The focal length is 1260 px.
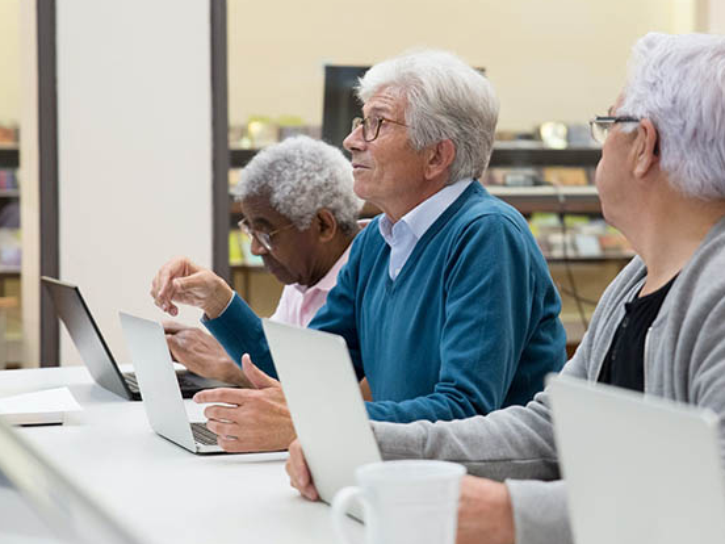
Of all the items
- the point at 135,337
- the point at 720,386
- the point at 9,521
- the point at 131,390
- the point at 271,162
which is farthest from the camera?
the point at 271,162

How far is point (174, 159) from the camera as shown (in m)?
4.68

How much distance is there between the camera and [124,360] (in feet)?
14.8

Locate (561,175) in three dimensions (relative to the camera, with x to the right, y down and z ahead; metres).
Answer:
(0.80, -0.39, 5.08)

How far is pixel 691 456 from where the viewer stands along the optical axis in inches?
31.7

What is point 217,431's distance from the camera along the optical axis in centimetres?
183

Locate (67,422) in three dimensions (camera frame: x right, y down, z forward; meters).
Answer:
(-0.52, 0.27, 2.26)

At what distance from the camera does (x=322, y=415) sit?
146 cm

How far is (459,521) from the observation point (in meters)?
1.30

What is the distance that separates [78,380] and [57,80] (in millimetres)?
1997

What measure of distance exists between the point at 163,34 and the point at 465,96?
2.52m

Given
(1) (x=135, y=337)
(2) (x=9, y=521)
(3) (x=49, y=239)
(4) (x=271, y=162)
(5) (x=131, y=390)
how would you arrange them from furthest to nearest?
1. (3) (x=49, y=239)
2. (4) (x=271, y=162)
3. (5) (x=131, y=390)
4. (1) (x=135, y=337)
5. (2) (x=9, y=521)

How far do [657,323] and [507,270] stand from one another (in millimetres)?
628

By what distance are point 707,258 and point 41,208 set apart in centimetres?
356

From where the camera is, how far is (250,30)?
4.78 m

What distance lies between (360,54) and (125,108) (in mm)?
918

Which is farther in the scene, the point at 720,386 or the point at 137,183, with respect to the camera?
the point at 137,183

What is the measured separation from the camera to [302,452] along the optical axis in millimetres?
1592

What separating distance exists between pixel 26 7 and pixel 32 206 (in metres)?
0.72

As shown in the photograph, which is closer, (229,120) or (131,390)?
(131,390)

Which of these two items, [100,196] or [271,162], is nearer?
[271,162]

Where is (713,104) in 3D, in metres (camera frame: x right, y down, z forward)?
(0.41, -0.20, 1.46)

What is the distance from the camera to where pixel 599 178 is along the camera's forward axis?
1.64 metres
